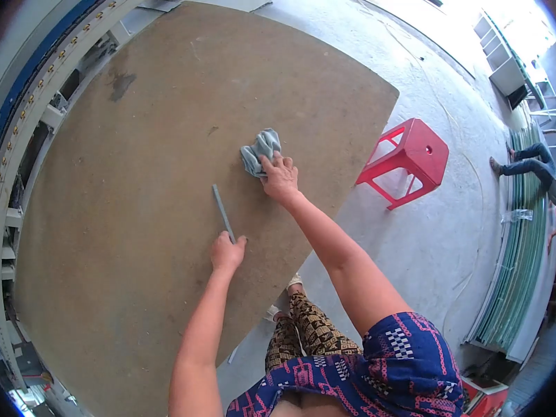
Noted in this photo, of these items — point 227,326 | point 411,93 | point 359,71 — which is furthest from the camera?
point 411,93

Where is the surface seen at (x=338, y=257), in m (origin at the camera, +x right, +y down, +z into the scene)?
(0.100, 0.081, 0.336)

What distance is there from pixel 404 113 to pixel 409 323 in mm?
1644

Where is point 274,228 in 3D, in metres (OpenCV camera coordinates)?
(-0.010, 0.052, 0.572)

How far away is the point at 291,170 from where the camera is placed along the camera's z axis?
523 mm

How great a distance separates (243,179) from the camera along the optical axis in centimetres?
57.7

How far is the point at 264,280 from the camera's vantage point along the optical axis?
54.8 centimetres

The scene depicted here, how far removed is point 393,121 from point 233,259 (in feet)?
4.868

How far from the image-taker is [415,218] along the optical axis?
4.068ft

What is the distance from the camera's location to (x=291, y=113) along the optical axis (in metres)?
0.597

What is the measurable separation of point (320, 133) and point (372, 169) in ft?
1.774

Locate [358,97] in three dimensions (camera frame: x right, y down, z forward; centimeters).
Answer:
(27.9, -37.8, 62.5)

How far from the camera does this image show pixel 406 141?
770 mm

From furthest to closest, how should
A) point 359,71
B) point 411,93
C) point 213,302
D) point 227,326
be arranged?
1. point 411,93
2. point 359,71
3. point 227,326
4. point 213,302

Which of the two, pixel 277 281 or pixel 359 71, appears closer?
pixel 277 281

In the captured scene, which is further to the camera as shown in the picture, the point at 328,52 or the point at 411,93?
the point at 411,93

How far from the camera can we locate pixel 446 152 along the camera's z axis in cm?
78.3

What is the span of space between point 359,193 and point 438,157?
20.84 inches

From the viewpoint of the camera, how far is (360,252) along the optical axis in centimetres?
30.9

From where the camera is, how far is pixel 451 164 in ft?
4.446

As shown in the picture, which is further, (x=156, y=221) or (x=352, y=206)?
(x=352, y=206)

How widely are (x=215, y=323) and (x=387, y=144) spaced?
4.510 ft

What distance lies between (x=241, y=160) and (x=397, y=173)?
43.91 inches
